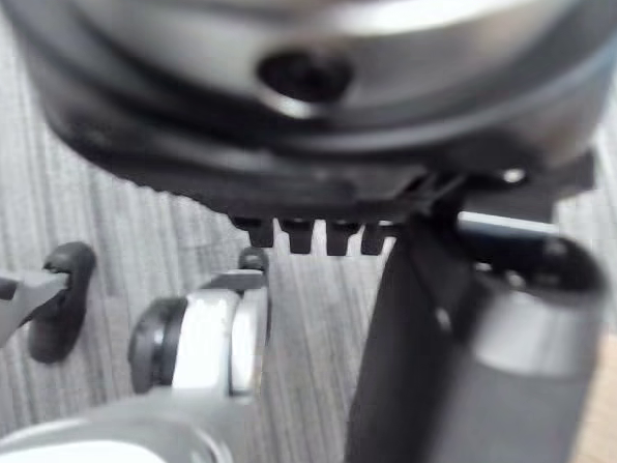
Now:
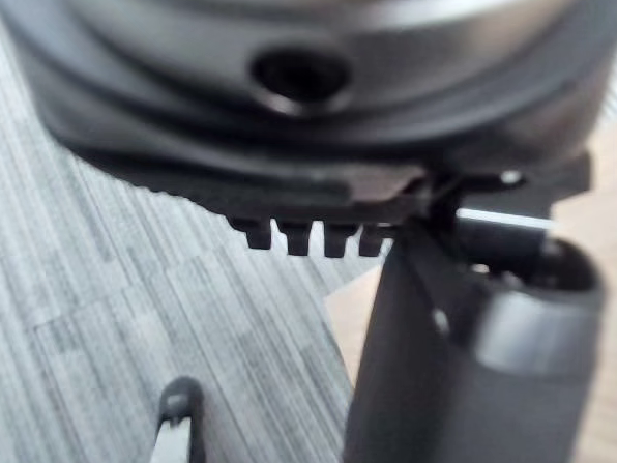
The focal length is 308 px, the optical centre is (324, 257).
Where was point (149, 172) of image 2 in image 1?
on the gripper
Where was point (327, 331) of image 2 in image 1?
hidden
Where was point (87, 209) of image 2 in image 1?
hidden
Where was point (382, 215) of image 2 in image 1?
on the gripper
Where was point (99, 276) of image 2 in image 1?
hidden
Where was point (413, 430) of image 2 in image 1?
on the gripper
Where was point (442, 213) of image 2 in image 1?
on the gripper
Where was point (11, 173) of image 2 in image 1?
hidden
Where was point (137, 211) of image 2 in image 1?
hidden
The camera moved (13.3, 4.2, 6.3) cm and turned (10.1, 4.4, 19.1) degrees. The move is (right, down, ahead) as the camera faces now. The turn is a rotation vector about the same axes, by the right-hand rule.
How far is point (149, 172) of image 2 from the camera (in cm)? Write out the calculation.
Same point in image 1: it moves with the camera, so can't triangulate
Depth by eye ≈ 5.4 cm
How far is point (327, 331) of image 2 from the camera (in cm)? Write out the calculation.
Same point in image 1: hidden, so can't triangulate
Depth by eye ≈ 51.3 cm
